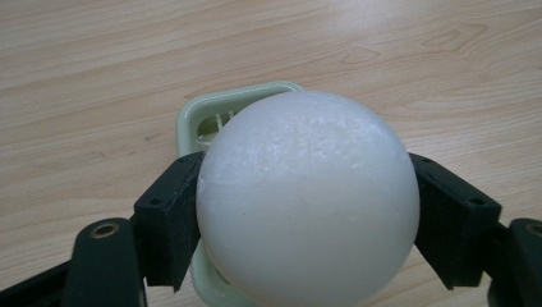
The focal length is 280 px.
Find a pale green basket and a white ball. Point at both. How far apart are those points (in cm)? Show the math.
Pale green basket: pixel (211, 109), depth: about 17.3 cm
White ball: pixel (309, 198), depth: about 6.9 cm
Gap in the image plane: about 6.0 cm
Depth gap = 17.3 - 6.9 = 10.4 cm
Total distance = sqrt(gap in the image plane^2 + depth gap^2) = sqrt(6.0^2 + 10.4^2) = 12.0 cm
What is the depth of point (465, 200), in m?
0.068
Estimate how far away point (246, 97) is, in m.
0.174
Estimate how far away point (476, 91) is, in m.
0.207
